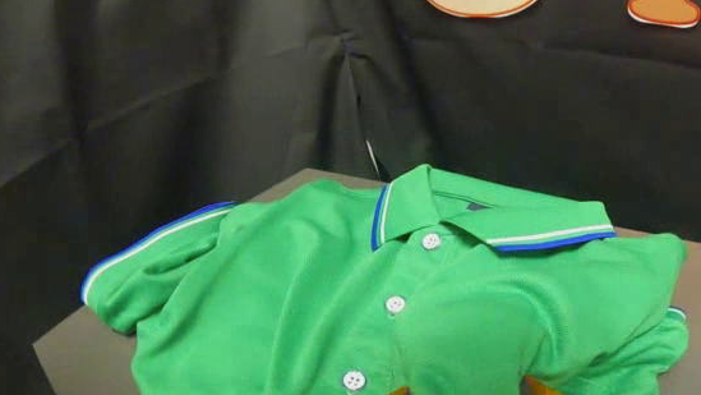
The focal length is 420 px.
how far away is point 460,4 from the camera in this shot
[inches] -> 29.4 inches
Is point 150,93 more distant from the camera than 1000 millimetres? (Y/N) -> N
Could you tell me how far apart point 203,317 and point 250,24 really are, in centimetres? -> 69.8 centimetres
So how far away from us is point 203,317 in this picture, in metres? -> 0.194 metres
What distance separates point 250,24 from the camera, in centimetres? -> 72.3 centimetres
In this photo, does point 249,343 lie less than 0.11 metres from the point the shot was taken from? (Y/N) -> N
